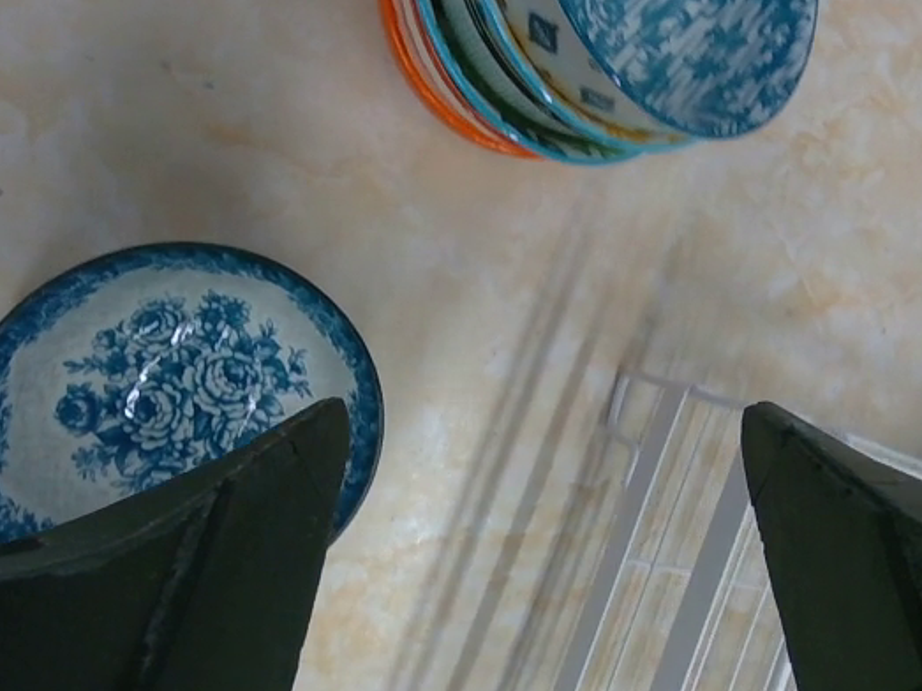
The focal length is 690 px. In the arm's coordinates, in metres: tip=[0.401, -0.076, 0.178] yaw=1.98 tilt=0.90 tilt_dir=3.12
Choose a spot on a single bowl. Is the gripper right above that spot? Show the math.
Single bowl: at (163, 376)
Where the gripper would land: (371, 352)
Gap right in the image ≈ -0.078 m
Gap up in the image ≈ -0.004 m
Image right, in the arm's axes = (cos(yaw), sin(yaw)) = (cos(1.98), sin(1.98)) = (-0.398, 0.917)
Image up, in the arm's axes = (-sin(yaw), cos(yaw)) = (-0.917, -0.398)
Move = gap right × image right + gap up × image up = -0.078 × (-0.398, 0.917) + (-0.004) × (-0.917, -0.398) = (0.035, -0.070) m
Target = tip + move = (0.401, -0.076) + (0.035, -0.070) = (0.436, -0.146) m
Distance to move = √(0.035² + (-0.070)²) = 0.078 m
Lined up (within 0.02 m)? 0.078 ≥ 0.02, so no
